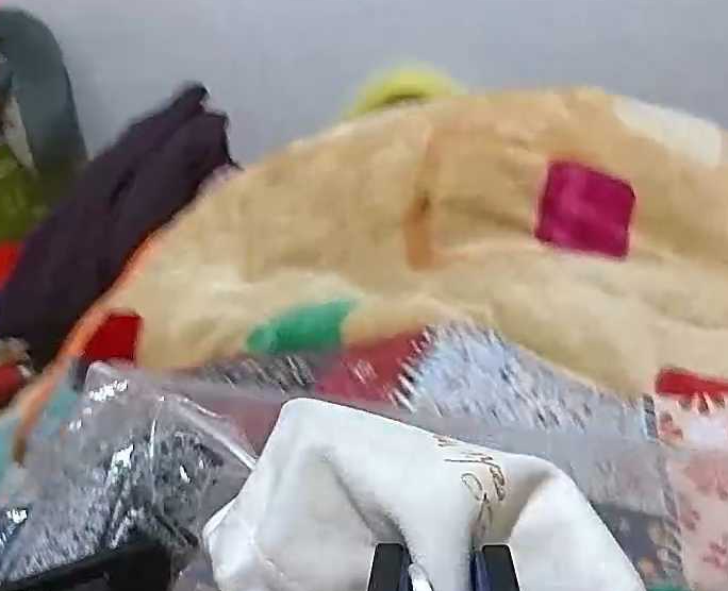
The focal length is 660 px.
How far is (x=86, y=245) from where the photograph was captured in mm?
736

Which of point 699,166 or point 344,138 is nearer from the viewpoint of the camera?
point 699,166

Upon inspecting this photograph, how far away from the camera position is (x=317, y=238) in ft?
2.063

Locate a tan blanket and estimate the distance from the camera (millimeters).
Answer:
(558, 275), 498 millimeters

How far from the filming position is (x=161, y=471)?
16.0 cm

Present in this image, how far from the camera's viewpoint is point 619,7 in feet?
3.826

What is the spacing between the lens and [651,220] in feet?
1.789

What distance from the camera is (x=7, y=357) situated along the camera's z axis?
86.8cm

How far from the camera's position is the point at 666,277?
0.503m

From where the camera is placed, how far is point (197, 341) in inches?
22.19

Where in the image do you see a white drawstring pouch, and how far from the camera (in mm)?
(408, 521), 116 mm

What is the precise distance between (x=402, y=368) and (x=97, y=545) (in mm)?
259

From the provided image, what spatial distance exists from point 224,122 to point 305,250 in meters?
0.389

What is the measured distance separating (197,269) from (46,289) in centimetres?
23.4

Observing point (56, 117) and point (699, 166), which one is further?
point (56, 117)

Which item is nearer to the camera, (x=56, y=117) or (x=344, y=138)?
(x=344, y=138)

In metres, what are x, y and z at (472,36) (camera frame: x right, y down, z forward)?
(0.210, -0.549, 1.293)

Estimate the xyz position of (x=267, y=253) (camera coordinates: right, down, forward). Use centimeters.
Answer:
(-9.5, -4.3, 64.6)

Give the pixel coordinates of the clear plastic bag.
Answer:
(142, 448)

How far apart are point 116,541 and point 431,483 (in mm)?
84
